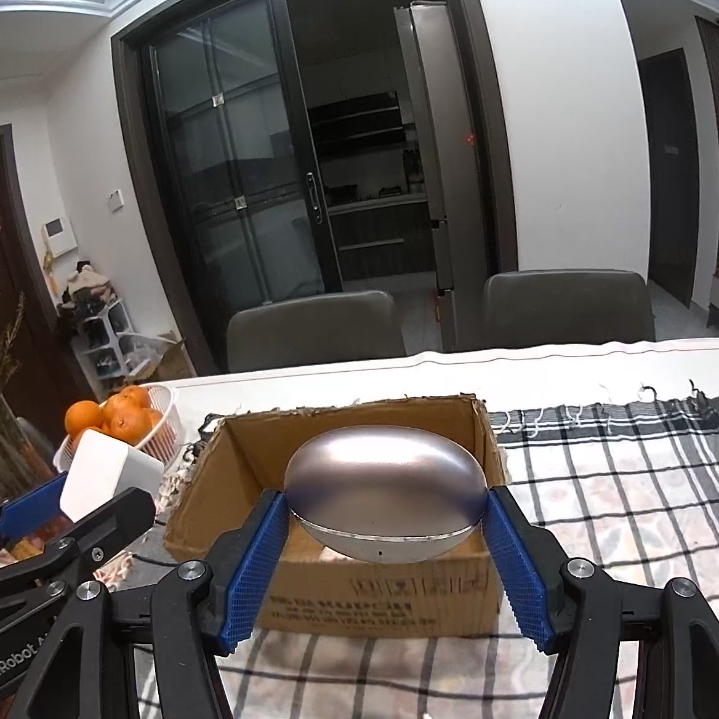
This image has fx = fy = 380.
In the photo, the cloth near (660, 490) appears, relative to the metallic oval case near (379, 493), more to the right.
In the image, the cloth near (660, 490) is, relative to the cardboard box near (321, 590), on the right.
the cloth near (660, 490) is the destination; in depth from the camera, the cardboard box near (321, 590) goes farther
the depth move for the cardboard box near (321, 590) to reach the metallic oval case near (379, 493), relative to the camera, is closer
